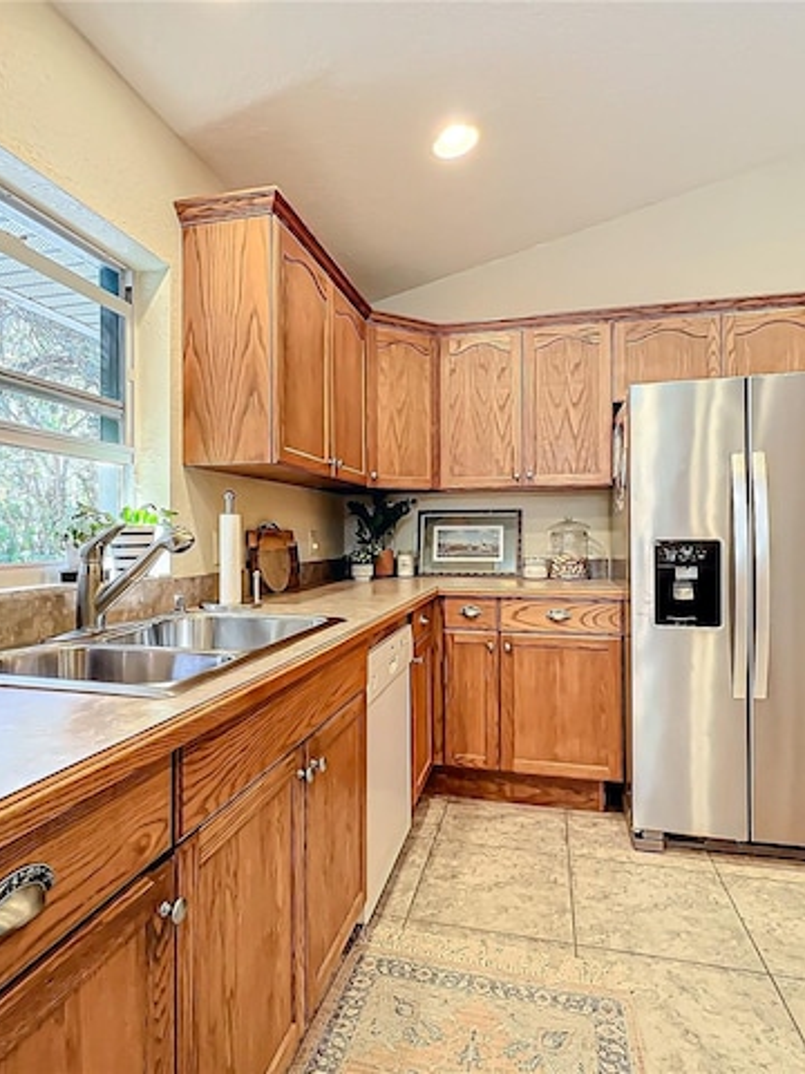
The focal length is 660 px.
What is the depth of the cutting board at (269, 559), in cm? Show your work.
Endpoints: (273, 523), (273, 594)
True size: about 28.8 cm
Size in pixels = 594 - 523 = 71 px
Distance from the camera = focal length * true size / size in pixels = 660 * 28.8 / 71 = 267.7 cm
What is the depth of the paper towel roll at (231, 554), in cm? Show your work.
Endpoints: (231, 512), (231, 606)
True size: about 30.9 cm
Size in pixels = 606 - 512 = 94 px
Distance from the camera = focal length * true size / size in pixels = 660 * 30.9 / 94 = 217.0 cm
